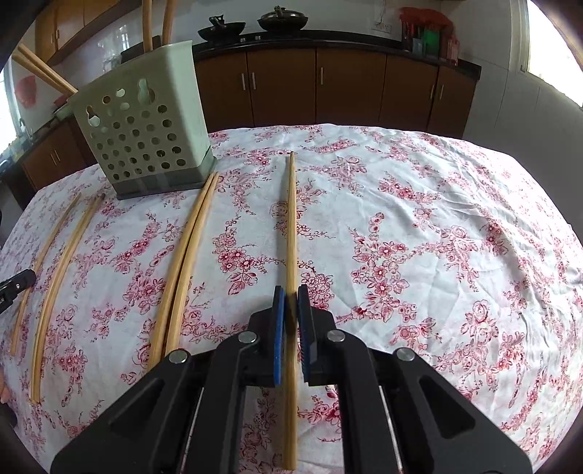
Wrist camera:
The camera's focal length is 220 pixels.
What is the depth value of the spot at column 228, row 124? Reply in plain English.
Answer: 1250 mm, roughly.
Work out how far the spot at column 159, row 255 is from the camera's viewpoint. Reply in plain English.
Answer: 157 mm or so.
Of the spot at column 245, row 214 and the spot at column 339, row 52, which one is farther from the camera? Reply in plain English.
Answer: The spot at column 339, row 52 lies farther out.
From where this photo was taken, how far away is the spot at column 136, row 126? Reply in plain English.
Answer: 151 mm.
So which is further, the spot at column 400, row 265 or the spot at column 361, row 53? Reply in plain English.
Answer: The farther one is the spot at column 361, row 53.
